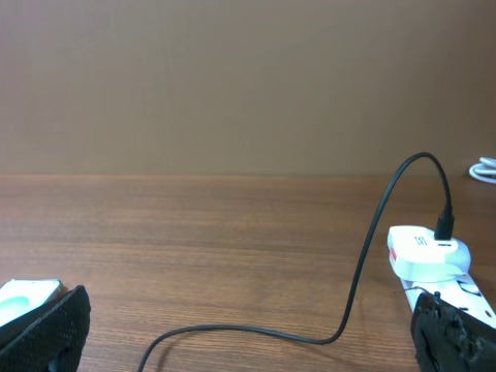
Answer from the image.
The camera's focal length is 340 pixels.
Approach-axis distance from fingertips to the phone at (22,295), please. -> 20.4 cm
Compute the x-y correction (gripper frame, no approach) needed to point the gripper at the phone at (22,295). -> left: 25.0 cm, down: 18.6 cm
